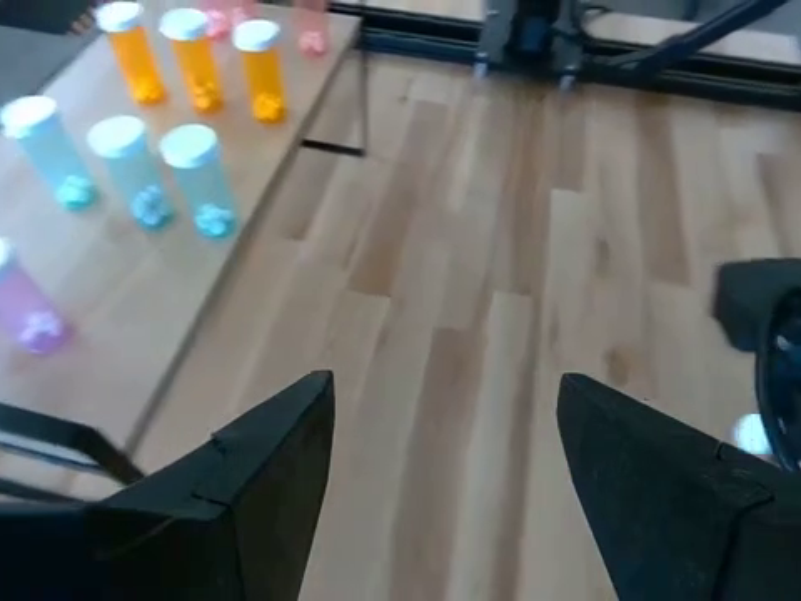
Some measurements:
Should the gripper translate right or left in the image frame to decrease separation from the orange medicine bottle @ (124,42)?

Left

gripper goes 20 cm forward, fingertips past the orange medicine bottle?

No

